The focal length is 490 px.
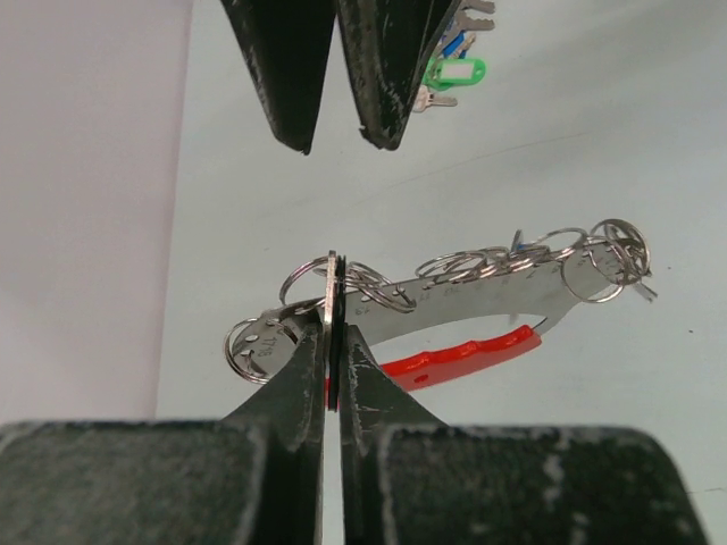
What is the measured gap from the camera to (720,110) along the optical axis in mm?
328

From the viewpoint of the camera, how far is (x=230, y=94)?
69.8 centimetres

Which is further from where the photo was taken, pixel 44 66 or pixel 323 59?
pixel 44 66

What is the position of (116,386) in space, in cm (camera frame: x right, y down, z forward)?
(-34.6, 16.0, 66.4)

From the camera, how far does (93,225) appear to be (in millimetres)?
662

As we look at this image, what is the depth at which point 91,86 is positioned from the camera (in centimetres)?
67.7

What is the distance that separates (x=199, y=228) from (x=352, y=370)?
645 mm

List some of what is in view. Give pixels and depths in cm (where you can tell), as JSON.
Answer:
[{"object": "red gate", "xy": [458, 358]}, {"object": "keyring", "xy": [476, 298]}, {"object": "bright green tag", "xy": [456, 73], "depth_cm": 45.5}]

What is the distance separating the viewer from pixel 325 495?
0.081 metres

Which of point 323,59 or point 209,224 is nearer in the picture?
point 323,59

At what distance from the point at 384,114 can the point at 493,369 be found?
307mm

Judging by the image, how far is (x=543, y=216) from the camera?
1.274ft

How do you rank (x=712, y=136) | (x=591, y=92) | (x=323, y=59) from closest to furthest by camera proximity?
(x=323, y=59) < (x=712, y=136) < (x=591, y=92)

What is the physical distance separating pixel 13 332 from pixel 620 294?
0.653 meters

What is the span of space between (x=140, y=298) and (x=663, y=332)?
0.646 m

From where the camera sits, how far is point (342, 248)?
1.699ft

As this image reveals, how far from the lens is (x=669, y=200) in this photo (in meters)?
0.337

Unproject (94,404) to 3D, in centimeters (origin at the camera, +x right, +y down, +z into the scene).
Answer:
(-36.4, 17.9, 64.1)
